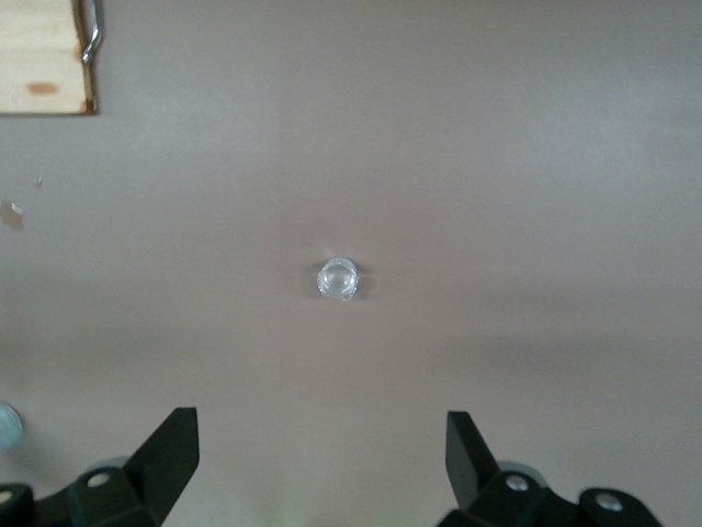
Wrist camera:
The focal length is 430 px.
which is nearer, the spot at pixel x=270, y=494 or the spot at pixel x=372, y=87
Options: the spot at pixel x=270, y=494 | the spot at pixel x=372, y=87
the spot at pixel x=372, y=87
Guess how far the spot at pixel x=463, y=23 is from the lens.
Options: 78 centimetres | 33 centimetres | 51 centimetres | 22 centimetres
51 centimetres
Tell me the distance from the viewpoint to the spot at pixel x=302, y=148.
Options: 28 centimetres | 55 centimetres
55 centimetres
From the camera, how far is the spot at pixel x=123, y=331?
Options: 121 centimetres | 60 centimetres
60 centimetres
